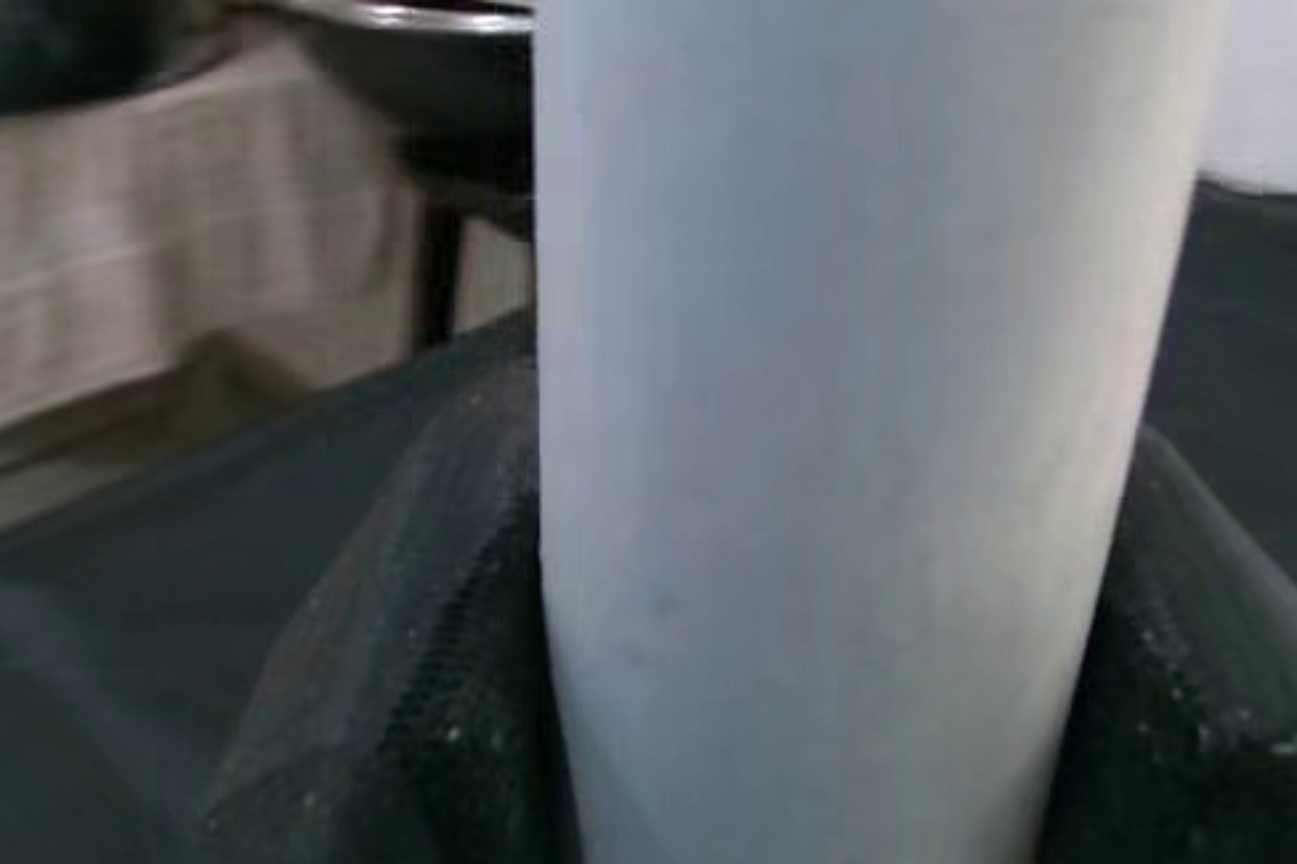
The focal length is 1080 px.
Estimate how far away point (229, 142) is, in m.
0.897
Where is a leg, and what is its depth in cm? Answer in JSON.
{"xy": [851, 179], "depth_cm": 5.1}
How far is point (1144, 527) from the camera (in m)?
0.066
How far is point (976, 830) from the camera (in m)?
0.064
